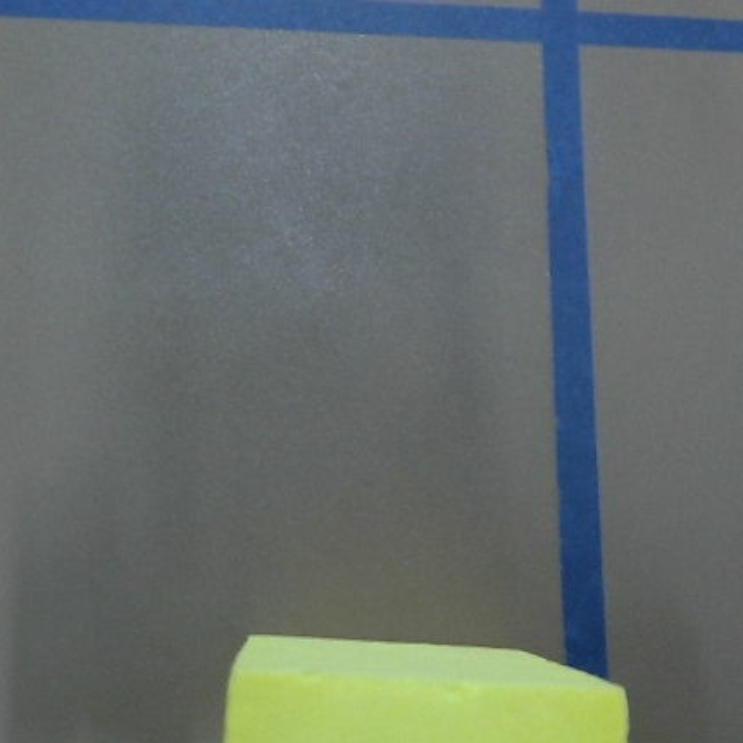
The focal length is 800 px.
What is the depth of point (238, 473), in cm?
18.8
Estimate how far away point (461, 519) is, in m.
0.19
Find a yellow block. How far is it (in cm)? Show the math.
Position in the image: (349, 733)
Endpoints: (226, 731), (626, 731)
Apparent size = 626 - 226 = 400 px
Actual size ~ 6.0 cm
Depth = focal length * actual size / apparent size = 800 * 6.0 / 400 = 12.0 cm
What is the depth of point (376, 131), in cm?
20.7
